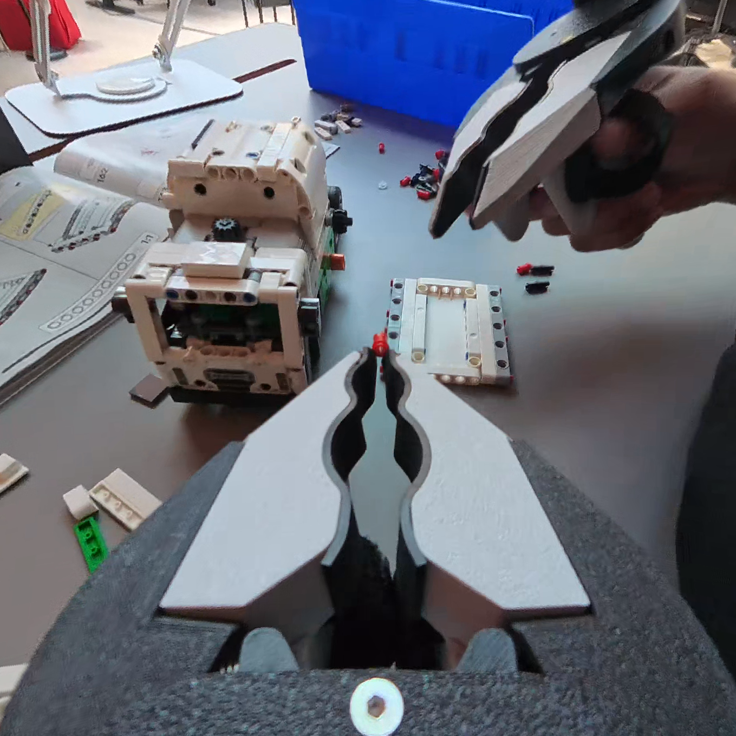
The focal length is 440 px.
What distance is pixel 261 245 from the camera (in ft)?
0.677

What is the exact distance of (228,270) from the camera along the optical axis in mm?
187

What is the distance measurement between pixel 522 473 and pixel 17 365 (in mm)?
273

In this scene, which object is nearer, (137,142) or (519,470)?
(519,470)

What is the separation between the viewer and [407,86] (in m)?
0.503

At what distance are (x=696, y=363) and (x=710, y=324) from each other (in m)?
0.045

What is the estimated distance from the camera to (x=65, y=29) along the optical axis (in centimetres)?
324.7

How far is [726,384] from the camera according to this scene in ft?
0.696

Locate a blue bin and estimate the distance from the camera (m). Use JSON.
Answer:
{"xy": [421, 31], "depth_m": 0.457}

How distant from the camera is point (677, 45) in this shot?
0.180m

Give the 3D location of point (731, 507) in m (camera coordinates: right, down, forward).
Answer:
(0.148, 0.058, 0.167)

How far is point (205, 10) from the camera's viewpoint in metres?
3.966

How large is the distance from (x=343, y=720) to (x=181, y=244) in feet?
0.666

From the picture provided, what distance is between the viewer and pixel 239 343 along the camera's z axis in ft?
0.687

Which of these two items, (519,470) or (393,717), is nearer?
(393,717)

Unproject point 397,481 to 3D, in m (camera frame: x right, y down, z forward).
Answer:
(0.014, 0.056, 0.204)

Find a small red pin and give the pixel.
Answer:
(378, 345)

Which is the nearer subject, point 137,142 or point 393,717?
point 393,717

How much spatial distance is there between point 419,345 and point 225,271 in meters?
0.118
